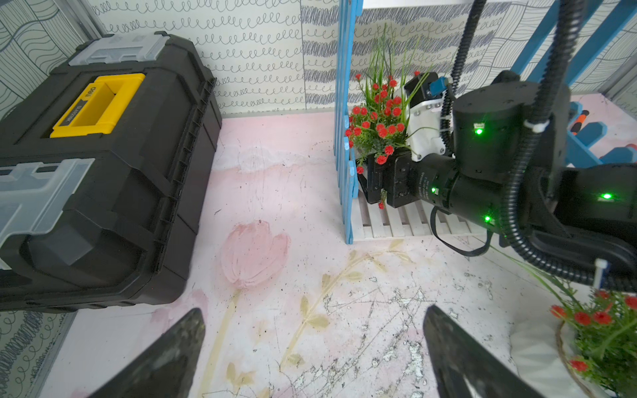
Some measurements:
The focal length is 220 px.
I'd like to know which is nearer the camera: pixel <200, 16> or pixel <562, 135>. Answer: Between pixel <200, 16> and pixel <562, 135>, the one closer to the camera is pixel <562, 135>.
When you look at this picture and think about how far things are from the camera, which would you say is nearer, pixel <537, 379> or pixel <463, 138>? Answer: Comparing how far pixel <537, 379> and pixel <463, 138> are from the camera, the nearer is pixel <463, 138>.
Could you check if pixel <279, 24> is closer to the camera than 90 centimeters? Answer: yes
